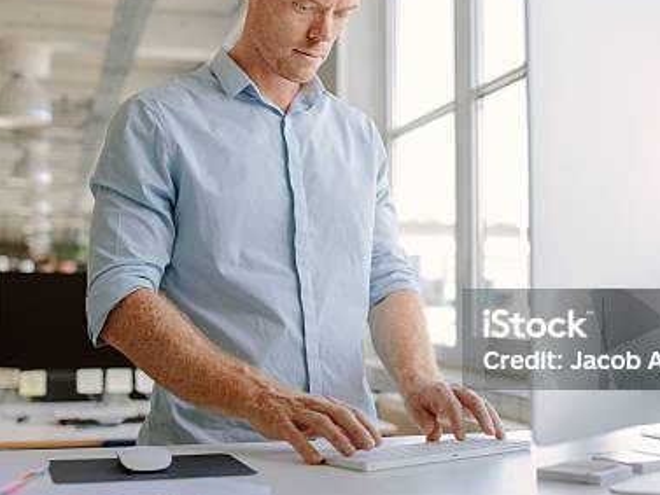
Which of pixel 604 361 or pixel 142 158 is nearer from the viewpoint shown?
pixel 604 361

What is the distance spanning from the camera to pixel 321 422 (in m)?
1.22

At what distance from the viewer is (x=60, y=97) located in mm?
12499

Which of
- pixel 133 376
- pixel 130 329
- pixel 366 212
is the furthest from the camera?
pixel 133 376

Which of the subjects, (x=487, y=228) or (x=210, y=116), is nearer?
(x=210, y=116)

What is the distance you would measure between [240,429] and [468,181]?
324 centimetres

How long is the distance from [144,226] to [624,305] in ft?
2.46

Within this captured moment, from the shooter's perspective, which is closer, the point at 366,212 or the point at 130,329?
the point at 130,329

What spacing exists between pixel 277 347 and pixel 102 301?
0.30m

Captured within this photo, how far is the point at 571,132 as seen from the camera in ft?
3.32

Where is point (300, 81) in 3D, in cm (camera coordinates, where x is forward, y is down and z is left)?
(169, -27, 5)

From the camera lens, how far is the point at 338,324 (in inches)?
66.3

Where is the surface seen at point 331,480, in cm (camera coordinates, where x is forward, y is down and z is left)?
(117, 26, 0)

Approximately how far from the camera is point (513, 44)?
14.3 ft

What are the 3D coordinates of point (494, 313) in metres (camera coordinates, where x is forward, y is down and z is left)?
(4.43, 0.29, -0.71)

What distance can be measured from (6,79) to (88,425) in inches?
326

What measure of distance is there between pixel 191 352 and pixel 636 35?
2.31 ft

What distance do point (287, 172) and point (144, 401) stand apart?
267 centimetres

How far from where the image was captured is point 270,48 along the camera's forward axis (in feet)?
5.42

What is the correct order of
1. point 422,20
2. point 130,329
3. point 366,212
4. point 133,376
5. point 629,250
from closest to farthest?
point 629,250 < point 130,329 < point 366,212 < point 133,376 < point 422,20

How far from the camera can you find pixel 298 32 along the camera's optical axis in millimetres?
1604

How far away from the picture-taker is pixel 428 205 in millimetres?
5376

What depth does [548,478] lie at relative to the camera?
1.19 metres
